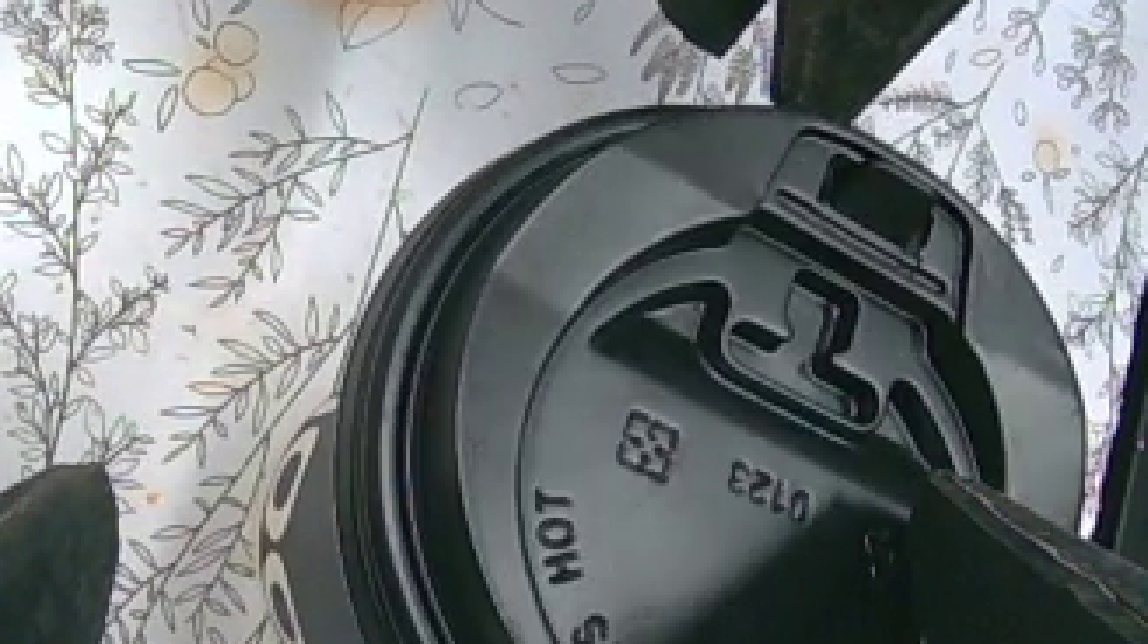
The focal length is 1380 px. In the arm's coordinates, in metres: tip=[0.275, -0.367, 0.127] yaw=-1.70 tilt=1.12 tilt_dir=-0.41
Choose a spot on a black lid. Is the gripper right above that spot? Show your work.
Black lid: at (705, 344)
Going straight down, the gripper lands at: (513, 504)
Offset right in the image ≈ 0.014 m
Offset up in the image ≈ 0.017 m
Image right, in the arm's axes = (cos(yaw), sin(yaw)) = (cos(-1.70), sin(-1.70)) = (-0.129, -0.992)
Image up, in the arm's axes = (-sin(yaw), cos(yaw)) = (0.992, -0.129)
Move = offset right · image right + offset up · image up = 0.014 · (-0.129, -0.992) + 0.017 · (0.992, -0.129) = (0.015, -0.016) m
New position = tip + move = (0.275, -0.367) + (0.015, -0.016) = (0.290, -0.383) m
Length of the move = √(0.015² + (-0.016)²) = 0.022 m
Lined up (within 0.02 m)? 0.022 ≥ 0.02, so no
